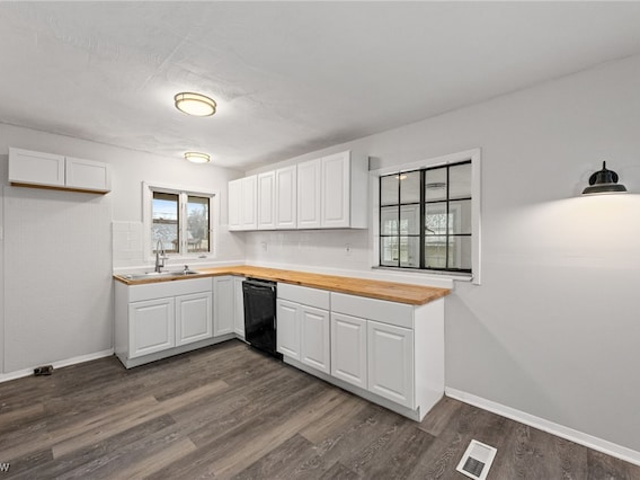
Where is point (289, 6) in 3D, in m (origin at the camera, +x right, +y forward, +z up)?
(-0.15, 1.49, 1.14)

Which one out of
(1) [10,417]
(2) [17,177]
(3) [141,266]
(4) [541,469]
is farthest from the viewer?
(3) [141,266]

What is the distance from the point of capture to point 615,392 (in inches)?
80.8

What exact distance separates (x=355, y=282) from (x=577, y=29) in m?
2.34

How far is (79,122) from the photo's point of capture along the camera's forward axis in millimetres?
2858

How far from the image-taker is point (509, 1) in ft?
5.00

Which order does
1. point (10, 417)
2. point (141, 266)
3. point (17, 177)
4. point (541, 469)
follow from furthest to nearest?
point (141, 266), point (17, 177), point (10, 417), point (541, 469)

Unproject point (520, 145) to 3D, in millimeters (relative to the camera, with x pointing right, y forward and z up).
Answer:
(1518, 2417, 716)

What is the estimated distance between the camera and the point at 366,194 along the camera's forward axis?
131 inches

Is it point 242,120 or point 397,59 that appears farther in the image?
point 242,120

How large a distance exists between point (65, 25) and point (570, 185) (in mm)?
3226

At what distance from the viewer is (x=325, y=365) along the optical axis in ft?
9.41

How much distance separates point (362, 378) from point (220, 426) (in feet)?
3.80

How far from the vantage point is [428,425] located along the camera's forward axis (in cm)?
230

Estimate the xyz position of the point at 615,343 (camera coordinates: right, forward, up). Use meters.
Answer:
(1.89, 2.06, -0.66)

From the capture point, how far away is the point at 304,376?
3.04m

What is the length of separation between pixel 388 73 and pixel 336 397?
102 inches

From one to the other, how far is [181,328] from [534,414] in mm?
3389

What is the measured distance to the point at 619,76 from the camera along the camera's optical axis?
2040mm

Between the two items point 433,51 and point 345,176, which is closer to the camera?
point 433,51

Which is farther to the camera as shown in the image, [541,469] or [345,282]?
[345,282]

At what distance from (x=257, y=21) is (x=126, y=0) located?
24.1 inches

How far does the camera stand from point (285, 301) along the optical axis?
327 cm
